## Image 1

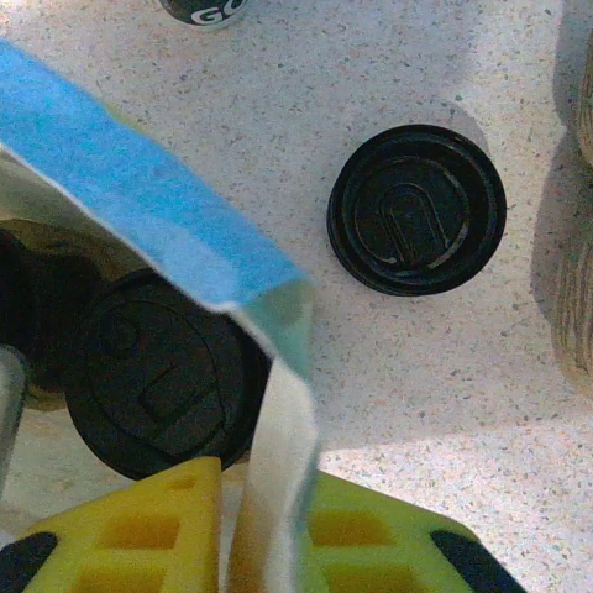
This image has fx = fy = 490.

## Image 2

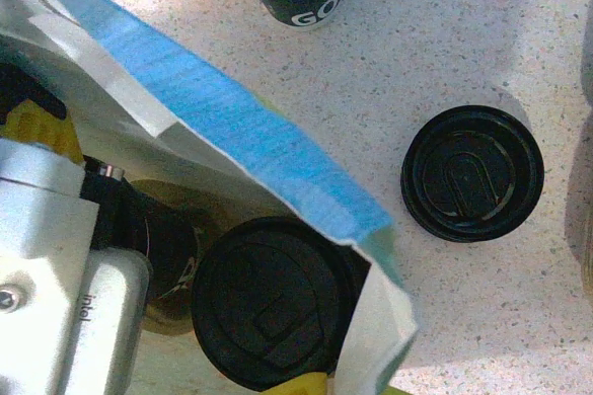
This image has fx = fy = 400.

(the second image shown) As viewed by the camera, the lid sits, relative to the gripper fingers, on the right.
